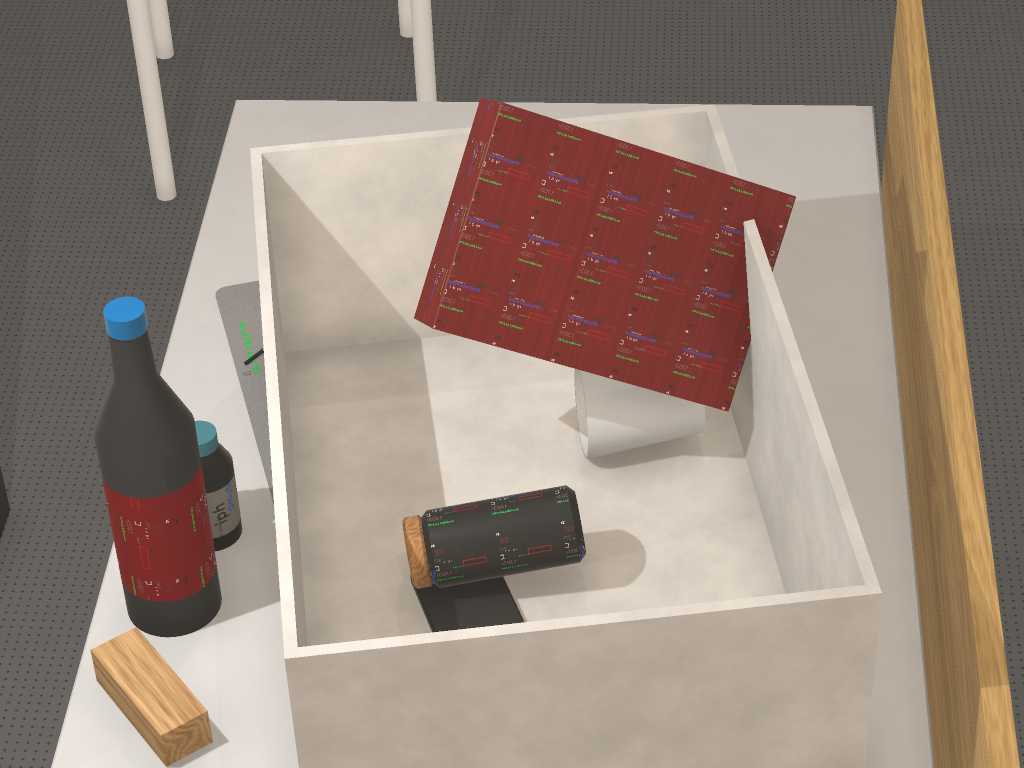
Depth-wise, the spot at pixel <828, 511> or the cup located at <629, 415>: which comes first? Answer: the spot at pixel <828, 511>
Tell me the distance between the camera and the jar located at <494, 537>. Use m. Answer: 1.87 m
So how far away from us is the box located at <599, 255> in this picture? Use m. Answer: 1.89 m
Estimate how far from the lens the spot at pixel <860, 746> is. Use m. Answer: 1.69 m
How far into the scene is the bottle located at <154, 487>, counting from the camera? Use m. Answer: 1.79 m
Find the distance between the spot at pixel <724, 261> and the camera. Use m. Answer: 1.92 m
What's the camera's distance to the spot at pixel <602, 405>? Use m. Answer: 1.98 m
